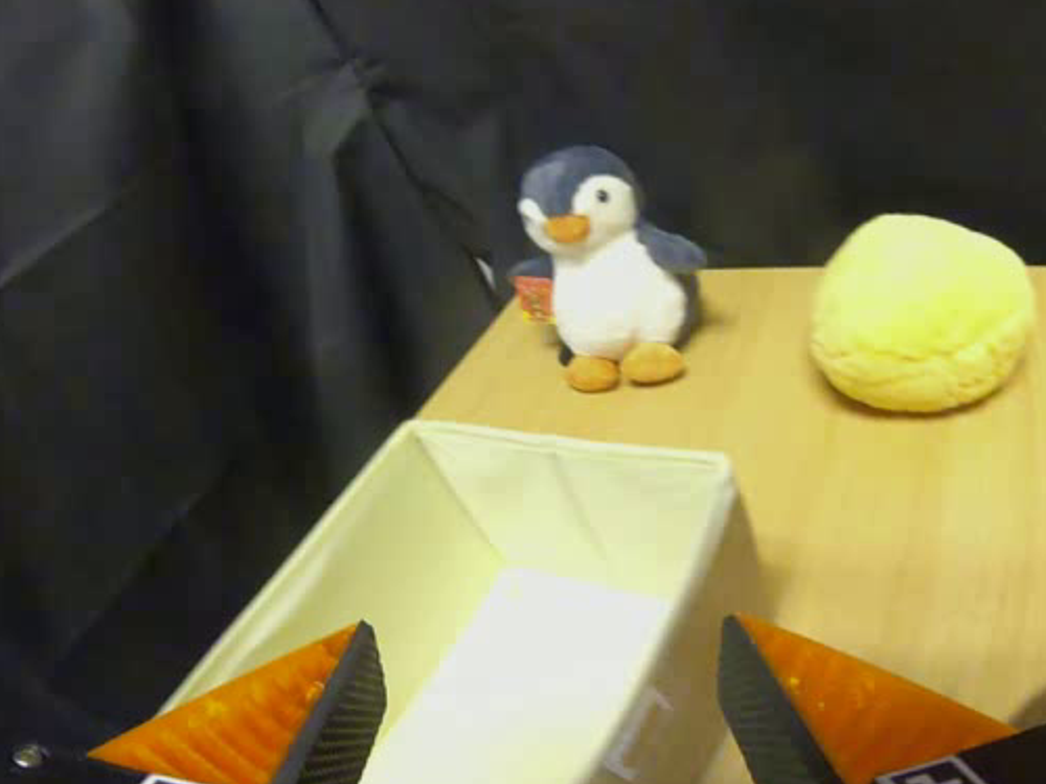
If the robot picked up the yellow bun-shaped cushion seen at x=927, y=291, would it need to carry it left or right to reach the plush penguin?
left
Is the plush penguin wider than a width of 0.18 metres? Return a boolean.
False
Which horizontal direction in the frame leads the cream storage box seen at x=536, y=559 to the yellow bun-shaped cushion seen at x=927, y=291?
right
